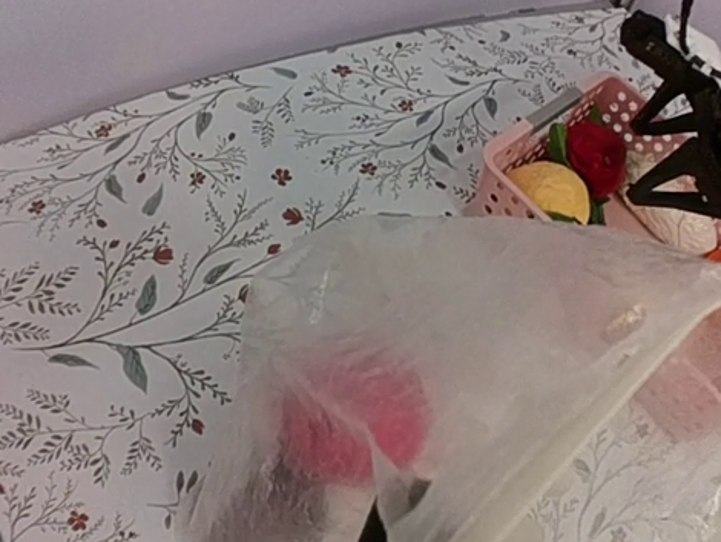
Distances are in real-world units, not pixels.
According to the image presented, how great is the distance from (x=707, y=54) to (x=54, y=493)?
1.761ft

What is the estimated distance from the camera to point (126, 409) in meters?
0.325

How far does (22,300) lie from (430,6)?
20.20 inches

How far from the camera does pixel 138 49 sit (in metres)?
0.414

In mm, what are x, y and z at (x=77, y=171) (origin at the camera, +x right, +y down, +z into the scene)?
(-245, -81, 401)

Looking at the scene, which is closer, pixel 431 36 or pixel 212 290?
pixel 212 290

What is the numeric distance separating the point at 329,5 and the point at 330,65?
0.063m

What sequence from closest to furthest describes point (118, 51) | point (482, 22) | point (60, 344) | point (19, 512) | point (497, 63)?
point (19, 512) → point (60, 344) → point (118, 51) → point (497, 63) → point (482, 22)

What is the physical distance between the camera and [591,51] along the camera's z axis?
0.580 m

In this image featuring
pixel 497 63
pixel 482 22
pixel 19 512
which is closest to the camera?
pixel 19 512

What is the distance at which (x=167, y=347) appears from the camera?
348 mm

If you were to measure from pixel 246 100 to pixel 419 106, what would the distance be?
0.543ft

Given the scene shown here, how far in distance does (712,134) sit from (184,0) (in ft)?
1.408

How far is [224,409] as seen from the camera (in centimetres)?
33.5

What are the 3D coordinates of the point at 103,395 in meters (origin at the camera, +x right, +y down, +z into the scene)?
(-0.177, 0.087, 0.326)

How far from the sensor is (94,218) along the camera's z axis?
0.384 metres

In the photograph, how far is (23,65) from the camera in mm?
359

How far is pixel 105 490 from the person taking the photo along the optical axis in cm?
29.7

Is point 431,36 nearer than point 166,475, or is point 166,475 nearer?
point 166,475

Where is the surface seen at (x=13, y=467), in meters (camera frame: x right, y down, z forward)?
(-0.240, 0.137, 0.291)

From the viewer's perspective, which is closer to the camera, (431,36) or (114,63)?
(114,63)

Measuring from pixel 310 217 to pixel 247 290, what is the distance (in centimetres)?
8.1

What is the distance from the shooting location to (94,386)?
327 millimetres
